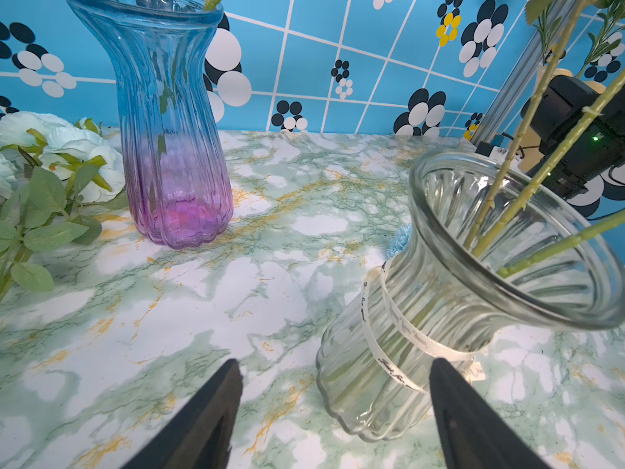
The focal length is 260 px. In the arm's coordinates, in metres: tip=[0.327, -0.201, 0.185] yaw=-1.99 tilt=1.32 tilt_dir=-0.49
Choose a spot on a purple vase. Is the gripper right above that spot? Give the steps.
Purple vase: at (153, 35)
Going straight down, the gripper lands at: (275, 461)
Offset right in the picture ≈ -0.130 m
Offset up in the picture ≈ 0.170 m
Picture right, in the arm's axes = (cos(yaw), sin(yaw)) = (cos(-1.99), sin(-1.99)) = (-0.407, -0.913)
Picture up, in the arm's axes = (-sin(yaw), cos(yaw)) = (0.913, -0.407)
Move = offset right × picture right + offset up × picture up = -0.130 × (-0.407, -0.913) + 0.170 × (0.913, -0.407) = (0.208, 0.050) m
Goal = tip + move = (0.327, -0.201) + (0.208, 0.050) = (0.535, -0.151) m
Length of the move = √(0.208² + 0.050²) = 0.214 m
Lined up (within 0.02 m)? 0.214 ≥ 0.02, so no
